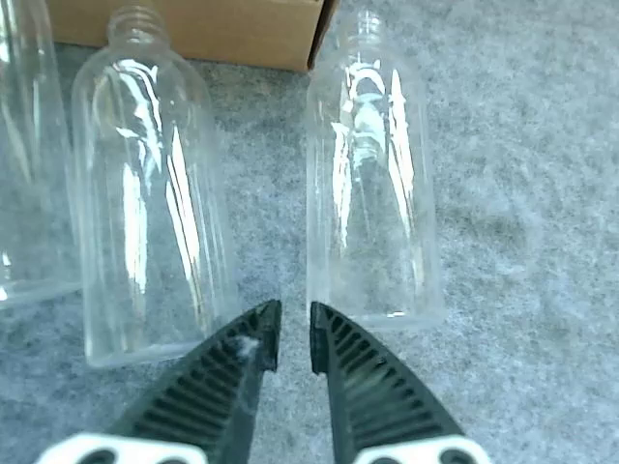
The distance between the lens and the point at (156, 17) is 0.150 metres.
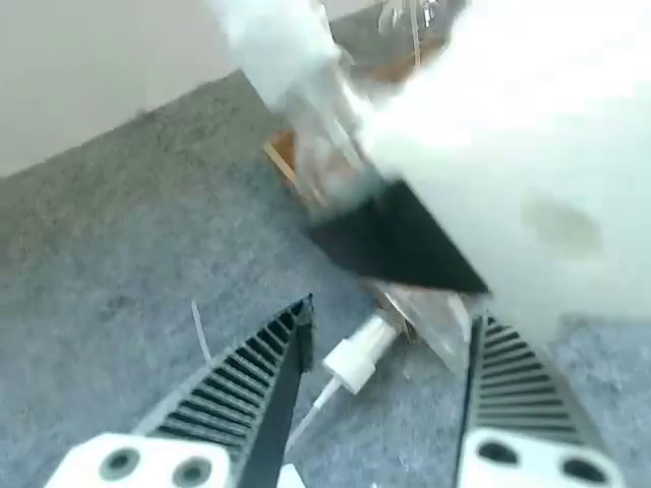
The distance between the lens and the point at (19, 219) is 0.383 metres.
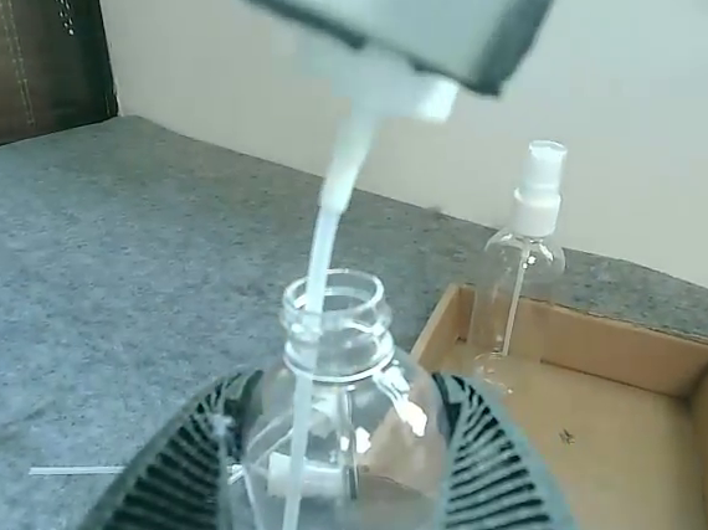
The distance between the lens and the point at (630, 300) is 0.401 metres.
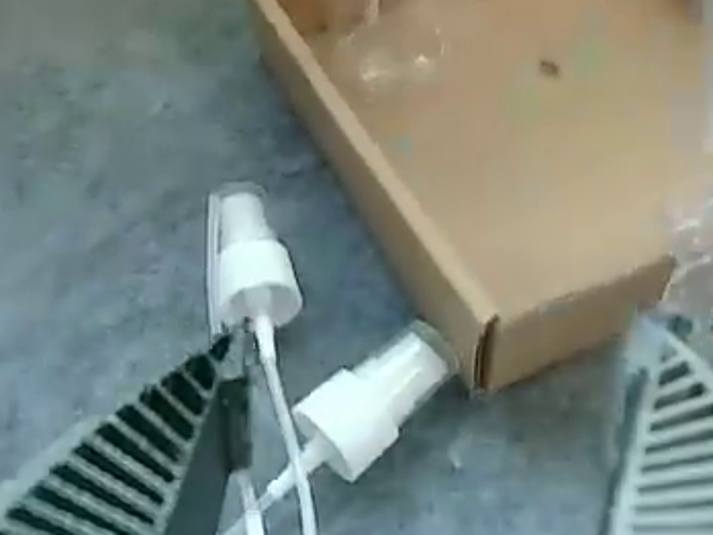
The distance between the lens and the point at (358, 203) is 0.273 metres.
